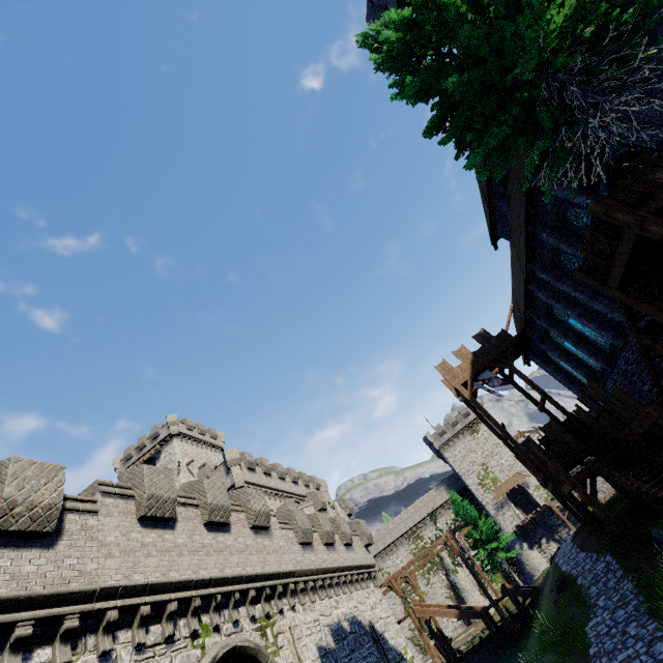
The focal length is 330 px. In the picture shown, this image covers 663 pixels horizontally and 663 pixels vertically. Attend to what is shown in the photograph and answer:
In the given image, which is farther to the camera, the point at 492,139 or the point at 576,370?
the point at 576,370

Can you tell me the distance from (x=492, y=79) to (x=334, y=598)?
940 inches

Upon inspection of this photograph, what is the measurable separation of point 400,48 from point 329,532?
24.4 m

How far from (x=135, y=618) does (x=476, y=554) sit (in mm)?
35276

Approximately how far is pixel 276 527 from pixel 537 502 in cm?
4616

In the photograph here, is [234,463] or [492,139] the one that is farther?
[234,463]

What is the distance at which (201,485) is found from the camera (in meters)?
14.1

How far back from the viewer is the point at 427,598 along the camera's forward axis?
49.1 metres

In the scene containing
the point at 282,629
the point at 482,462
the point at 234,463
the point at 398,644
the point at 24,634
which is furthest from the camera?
the point at 482,462

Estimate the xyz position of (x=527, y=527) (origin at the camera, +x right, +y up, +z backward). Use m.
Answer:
(27.30, -27.30, -46.09)

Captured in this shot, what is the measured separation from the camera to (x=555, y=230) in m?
16.2

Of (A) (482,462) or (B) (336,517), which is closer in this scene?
(B) (336,517)

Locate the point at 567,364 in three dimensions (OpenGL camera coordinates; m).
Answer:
(16.47, -2.28, -23.17)

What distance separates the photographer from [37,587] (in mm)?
7676

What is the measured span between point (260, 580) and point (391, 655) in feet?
39.2

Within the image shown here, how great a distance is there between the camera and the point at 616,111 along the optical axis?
7.61 m

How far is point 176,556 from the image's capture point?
11.2 meters

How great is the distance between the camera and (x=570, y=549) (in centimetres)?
1938

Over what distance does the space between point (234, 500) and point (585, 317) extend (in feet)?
69.2

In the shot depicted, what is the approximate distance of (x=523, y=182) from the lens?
15.5m

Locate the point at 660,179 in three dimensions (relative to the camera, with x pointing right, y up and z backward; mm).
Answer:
(9046, 4174, -9117)

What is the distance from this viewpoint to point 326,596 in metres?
18.0

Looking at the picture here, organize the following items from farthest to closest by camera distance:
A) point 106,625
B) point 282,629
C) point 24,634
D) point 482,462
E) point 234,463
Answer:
1. point 482,462
2. point 234,463
3. point 282,629
4. point 106,625
5. point 24,634
